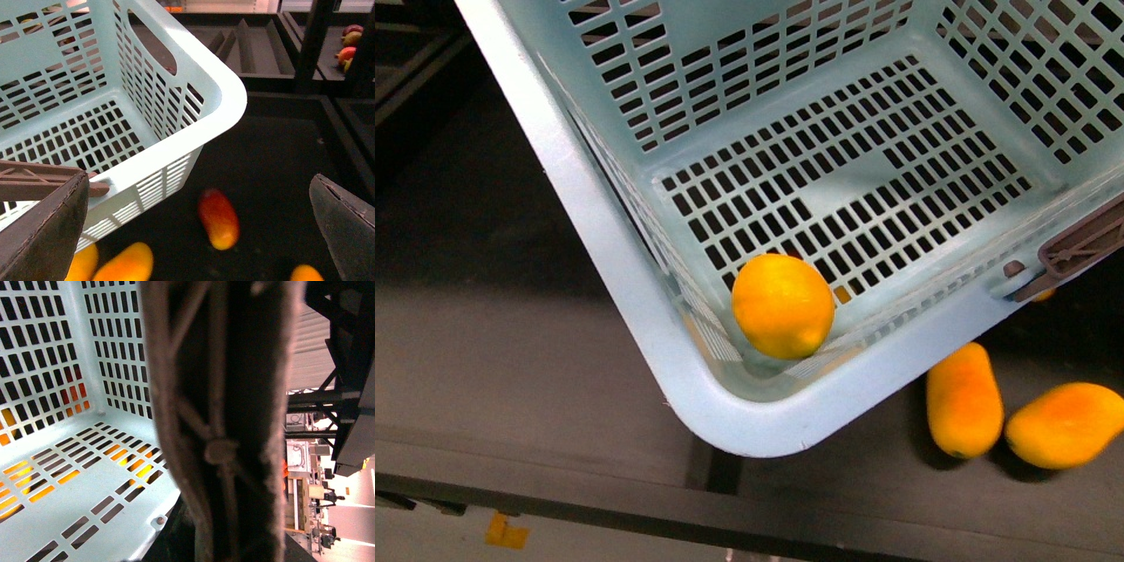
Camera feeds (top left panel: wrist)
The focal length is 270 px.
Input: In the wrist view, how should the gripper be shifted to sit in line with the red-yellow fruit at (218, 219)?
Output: Slide 6.3 cm right and 30.9 cm down.
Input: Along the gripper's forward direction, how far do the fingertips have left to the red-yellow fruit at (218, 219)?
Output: 24.3 cm forward.
